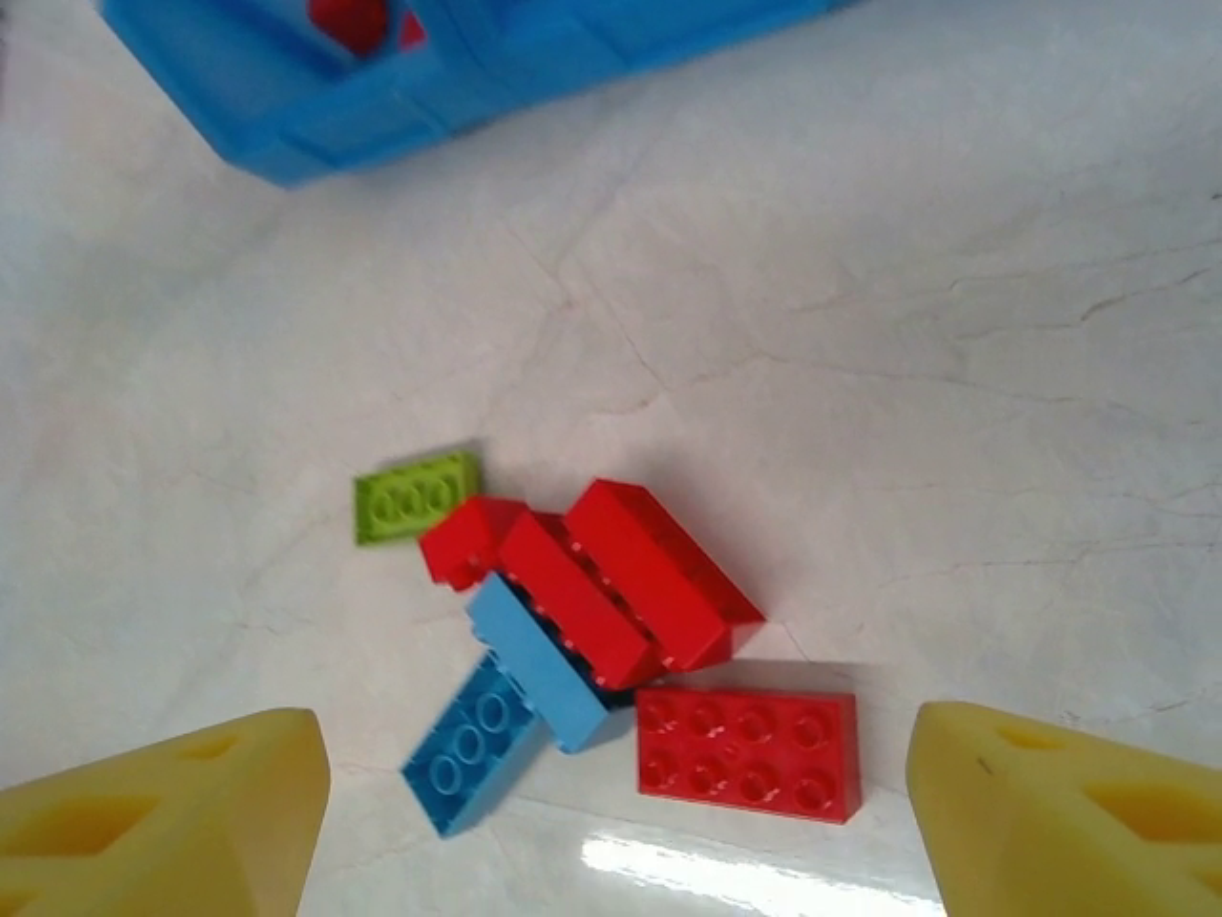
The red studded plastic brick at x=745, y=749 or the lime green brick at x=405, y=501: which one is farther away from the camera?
the lime green brick
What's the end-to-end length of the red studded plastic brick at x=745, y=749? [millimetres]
64 mm
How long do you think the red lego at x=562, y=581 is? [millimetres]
66 mm
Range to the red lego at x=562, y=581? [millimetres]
240 mm
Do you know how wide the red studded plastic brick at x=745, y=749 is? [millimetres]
31 mm
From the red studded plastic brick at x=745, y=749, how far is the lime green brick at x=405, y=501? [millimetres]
171 mm
